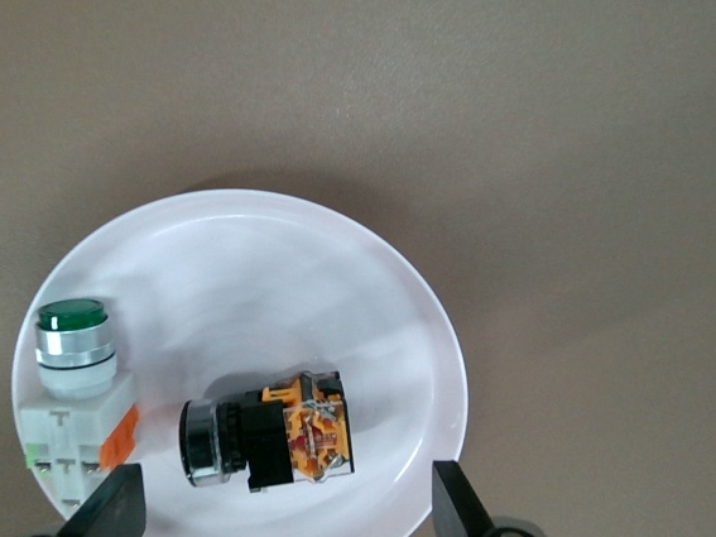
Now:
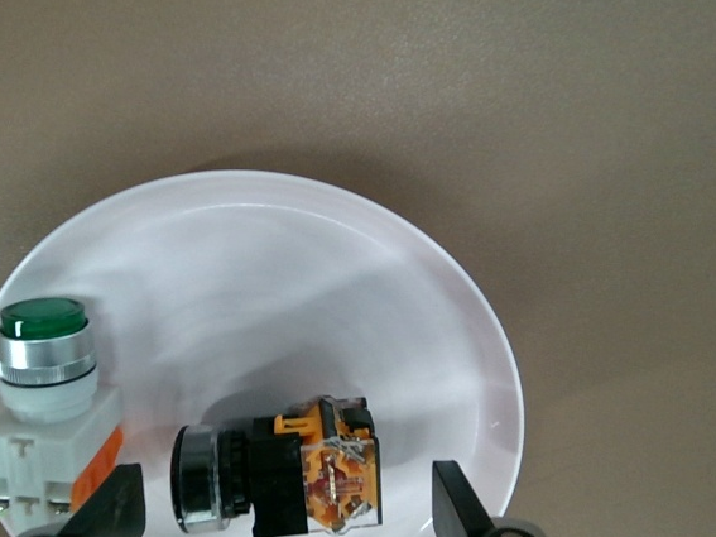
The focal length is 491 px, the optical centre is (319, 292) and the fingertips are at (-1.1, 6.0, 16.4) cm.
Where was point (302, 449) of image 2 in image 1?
[284, 411]
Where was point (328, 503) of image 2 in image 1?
[309, 456]
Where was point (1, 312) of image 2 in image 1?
[39, 311]
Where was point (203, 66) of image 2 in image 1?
[192, 107]
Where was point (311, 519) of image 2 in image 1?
[295, 470]
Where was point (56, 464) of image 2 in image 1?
[87, 430]
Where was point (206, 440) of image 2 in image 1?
[207, 410]
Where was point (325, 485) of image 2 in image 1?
[305, 441]
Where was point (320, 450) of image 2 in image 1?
[299, 411]
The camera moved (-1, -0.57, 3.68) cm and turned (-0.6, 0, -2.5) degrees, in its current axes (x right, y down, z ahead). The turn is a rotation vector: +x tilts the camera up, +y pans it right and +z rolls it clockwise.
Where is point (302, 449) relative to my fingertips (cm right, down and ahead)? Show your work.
In image 1: (284, 411)
Lens distortion: small
With the camera's turn undone = (284, 411) rotated by (0.6, 0, 2.5) degrees = (279, 404)
Shift in y = 404 − 449 = -45 px
Pixels from centre = 404 − 292 = 112 px
Depth = (focal length × move down − pixels from centre × move ahead) ÷ shift = (491 × (-0.57) − 112 × 3.68) ÷ (-45) = (-279.87 − 412.16) ÷ (-45) = -692.03 ÷ (-45) = 15.4 cm
Right of the camera = (x − centre x) × depth ÷ focal length = (302 − 319) × 15.4 ÷ 491 = -0.5 cm
Down from the camera = (y − centre y) × depth ÷ focal length = (449 − 292) × 15.4 ÷ 491 = 4.9 cm
Offset = (right, down, depth) − fingertips = (-0.5, 4.9, 15.4) − (-1.1, 6.0, 16.4) = (0.6, -1.1, -1.0) cm
Between the fingers? maybe
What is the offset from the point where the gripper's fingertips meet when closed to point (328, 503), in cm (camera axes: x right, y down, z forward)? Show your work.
In image 1: (309, 456)
Lens distortion: small
With the camera's turn undone = (309, 456) rotated by (0.6, 0, 2.5) degrees = (302, 450)
Shift in y = 450 − 503 = -53 px
Pixels from centre = 450 − 292 = 158 px
Depth = (focal length × move down − pixels from centre × move ahead) ÷ shift = (491 × (-0.57) − 158 × 3.68) ÷ (-53) = (-279.87 − 581.44) ÷ (-53) = -861.31 ÷ (-53) = 16.3 cm
Right of the camera = (x − centre x) × depth ÷ focal length = (328 − 319) × 16.3 ÷ 491 = 0.3 cm
Down from the camera = (y − centre y) × depth ÷ focal length = (503 − 292) × 16.3 ÷ 491 = 7.0 cm
Offset = (right, down, depth) − fingertips = (0.3, 7.0, 16.3) − (-1.1, 6.0, 16.4) = (1.4, 1.0, -0.1) cm
Between the fingers? maybe
